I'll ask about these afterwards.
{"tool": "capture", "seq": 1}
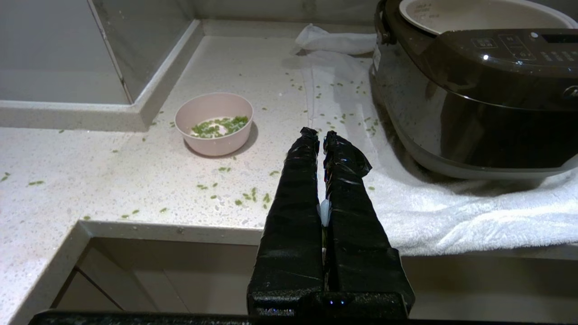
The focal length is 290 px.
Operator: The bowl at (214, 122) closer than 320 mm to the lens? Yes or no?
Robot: No.
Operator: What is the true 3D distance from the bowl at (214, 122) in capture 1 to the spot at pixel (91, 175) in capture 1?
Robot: About 199 mm.
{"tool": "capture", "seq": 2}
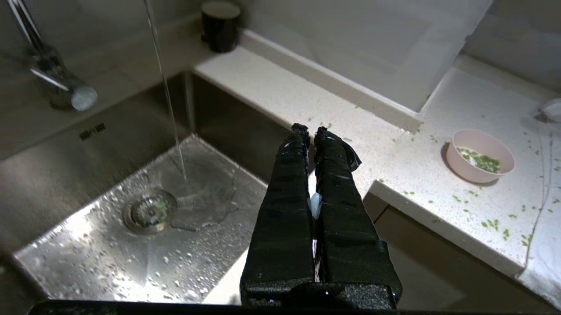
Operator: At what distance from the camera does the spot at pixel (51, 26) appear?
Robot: About 499 mm.
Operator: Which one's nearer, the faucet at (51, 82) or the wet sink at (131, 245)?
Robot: The faucet.
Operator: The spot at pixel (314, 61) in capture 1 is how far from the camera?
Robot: About 677 mm.
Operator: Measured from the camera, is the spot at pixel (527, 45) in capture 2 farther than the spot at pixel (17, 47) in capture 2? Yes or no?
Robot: Yes.
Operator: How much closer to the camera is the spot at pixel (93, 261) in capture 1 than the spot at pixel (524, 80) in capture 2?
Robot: 400 mm.
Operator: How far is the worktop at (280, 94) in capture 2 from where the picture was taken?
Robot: About 651 mm.
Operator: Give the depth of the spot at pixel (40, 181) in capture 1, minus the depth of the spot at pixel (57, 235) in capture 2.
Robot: -170 mm.
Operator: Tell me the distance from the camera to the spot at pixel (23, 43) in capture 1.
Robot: About 400 mm.
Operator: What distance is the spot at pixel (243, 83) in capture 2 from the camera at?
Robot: About 658 mm.
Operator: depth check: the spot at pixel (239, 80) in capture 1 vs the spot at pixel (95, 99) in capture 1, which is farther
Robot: The spot at pixel (239, 80) in capture 1.
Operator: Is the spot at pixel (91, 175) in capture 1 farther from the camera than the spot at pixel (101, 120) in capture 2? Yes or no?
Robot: No.
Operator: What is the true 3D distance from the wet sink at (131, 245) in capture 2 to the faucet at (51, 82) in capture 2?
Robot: About 343 mm.
